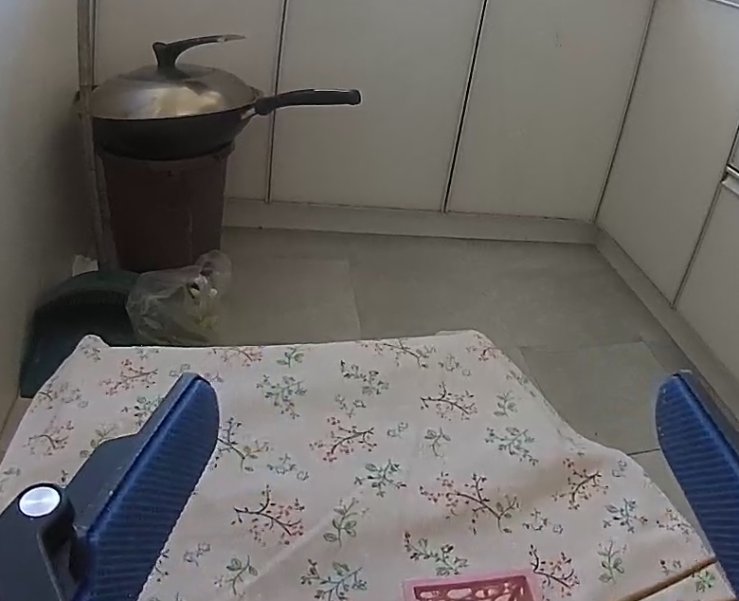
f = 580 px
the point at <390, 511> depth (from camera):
45.2cm
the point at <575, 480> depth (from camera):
49.9cm
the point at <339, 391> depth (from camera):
56.1cm
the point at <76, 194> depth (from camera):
106.8cm
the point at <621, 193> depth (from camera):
128.6cm
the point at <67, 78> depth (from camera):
93.2cm
